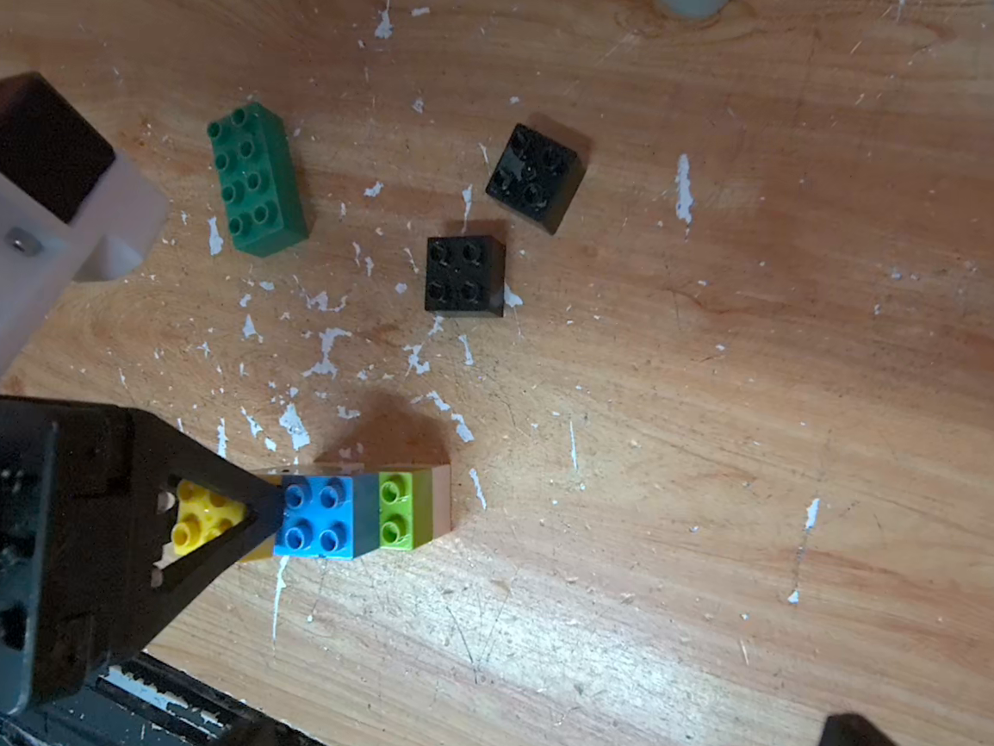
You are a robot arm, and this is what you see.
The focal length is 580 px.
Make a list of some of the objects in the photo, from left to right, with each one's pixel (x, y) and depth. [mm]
- yellow toy brick: [204, 515]; 214 mm
- lime green toy brick: [253, 164]; 295 mm
- lime green toy brick: [406, 496]; 249 mm
- black toy brick: [465, 275]; 263 mm
- black toy brick: [537, 177]; 254 mm

